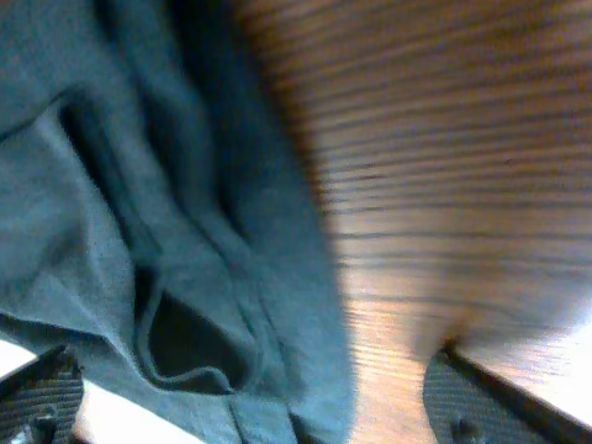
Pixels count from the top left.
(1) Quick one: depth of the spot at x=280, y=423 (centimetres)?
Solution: 14.1 centimetres
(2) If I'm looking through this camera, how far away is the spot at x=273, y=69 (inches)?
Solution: 2.8 inches
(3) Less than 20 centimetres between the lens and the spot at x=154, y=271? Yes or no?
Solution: yes
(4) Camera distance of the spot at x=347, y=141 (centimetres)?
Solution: 7.4 centimetres
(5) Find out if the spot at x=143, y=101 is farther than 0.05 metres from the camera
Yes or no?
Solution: yes
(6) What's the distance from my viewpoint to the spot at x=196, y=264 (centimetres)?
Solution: 10.3 centimetres
